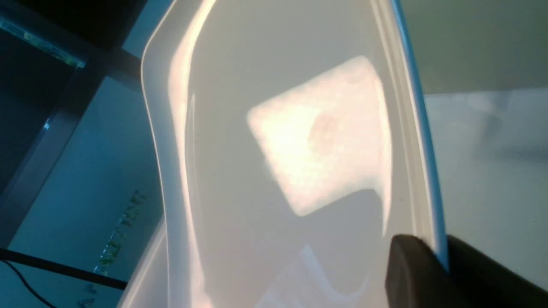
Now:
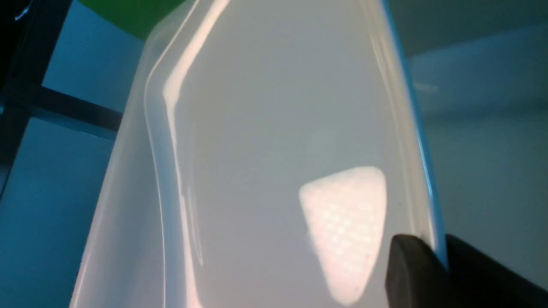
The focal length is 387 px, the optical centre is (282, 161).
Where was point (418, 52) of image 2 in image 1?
[515, 89]
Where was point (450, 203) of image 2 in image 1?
[522, 234]
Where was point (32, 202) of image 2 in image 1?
[92, 154]
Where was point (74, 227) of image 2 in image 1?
[124, 184]
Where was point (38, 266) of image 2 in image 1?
[87, 213]
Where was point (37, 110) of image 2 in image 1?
[114, 70]
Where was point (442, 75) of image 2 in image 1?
[535, 115]
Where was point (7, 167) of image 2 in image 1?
[77, 118]
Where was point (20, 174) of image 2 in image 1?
[87, 126]
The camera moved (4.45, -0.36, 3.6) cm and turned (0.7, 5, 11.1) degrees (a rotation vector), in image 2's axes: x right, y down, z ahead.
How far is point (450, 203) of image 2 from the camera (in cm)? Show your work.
Match in image 1: (522, 234)
Lens distortion: small
Without the rotation = (522, 234) rotated by (-0.7, -5, -11.1) degrees = (487, 193)
Parallax in x = 487 - 450 = 37 px
Pixels from centre = 487 - 282 = 205 px
Depth = (focal length × move right - pixels from centre × move ahead) / parallax = (387 × 4.45 - 205 × 3.6) / 37 = (1722.15 - 738) / 37 = 984.15 / 37 = 26.6 cm
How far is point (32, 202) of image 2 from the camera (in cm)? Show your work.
Match in image 1: (92, 154)
Lens distortion: small
Without the rotation = (92, 154) rotated by (-0.7, -5, -11.1) degrees = (51, 200)
Parallax in x = 51 - 32 = 19 px
Pixels from centre = 51 - 282 = -231 px
Depth = (focal length × move right - pixels from centre × move ahead) / parallax = (387 × 4.45 - (-231) × 3.6) / 19 = (1722.15 - (-831.6)) / 19 = 2553.75 / 19 = 134.4 cm
